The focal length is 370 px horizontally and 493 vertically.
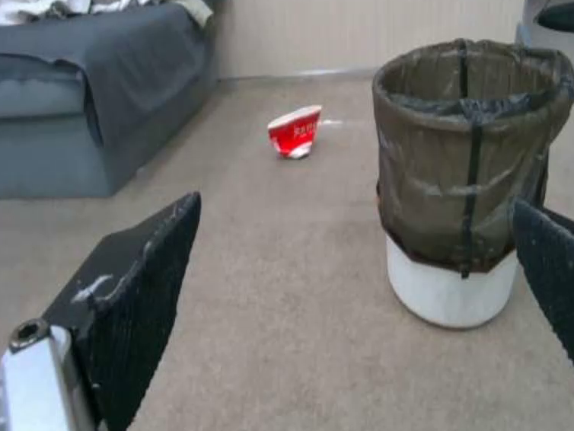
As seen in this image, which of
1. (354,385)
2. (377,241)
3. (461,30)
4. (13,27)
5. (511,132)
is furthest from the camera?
(461,30)

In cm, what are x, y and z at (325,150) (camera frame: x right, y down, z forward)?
(10.1, -12.6, 96.5)

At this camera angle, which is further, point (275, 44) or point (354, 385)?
point (275, 44)

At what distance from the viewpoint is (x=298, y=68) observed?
1.474 meters

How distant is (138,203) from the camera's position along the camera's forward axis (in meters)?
0.859

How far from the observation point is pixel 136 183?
3.076 feet

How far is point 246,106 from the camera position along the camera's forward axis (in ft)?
4.203

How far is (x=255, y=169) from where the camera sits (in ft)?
3.039

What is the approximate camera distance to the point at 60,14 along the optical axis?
1034mm

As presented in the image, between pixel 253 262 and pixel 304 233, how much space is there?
11.1cm

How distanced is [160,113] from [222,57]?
521mm

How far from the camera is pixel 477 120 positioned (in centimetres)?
37.9

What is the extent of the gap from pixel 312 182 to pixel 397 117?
0.424 metres

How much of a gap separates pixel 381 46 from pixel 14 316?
1.264m

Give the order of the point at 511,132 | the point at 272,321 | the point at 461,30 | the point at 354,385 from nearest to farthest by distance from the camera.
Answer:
the point at 511,132 → the point at 354,385 → the point at 272,321 → the point at 461,30

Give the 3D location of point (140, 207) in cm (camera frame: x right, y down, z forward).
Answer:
(-32.2, -1.3, 85.0)

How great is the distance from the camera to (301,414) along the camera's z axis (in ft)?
1.425

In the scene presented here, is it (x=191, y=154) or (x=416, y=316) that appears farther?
(x=191, y=154)

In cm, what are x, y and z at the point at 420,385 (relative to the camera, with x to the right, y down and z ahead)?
(16.0, 15.2, 43.9)

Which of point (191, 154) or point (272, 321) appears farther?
point (191, 154)

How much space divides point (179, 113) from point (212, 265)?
24.32 inches

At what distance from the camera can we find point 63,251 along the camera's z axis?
0.744m

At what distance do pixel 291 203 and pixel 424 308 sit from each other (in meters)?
0.362
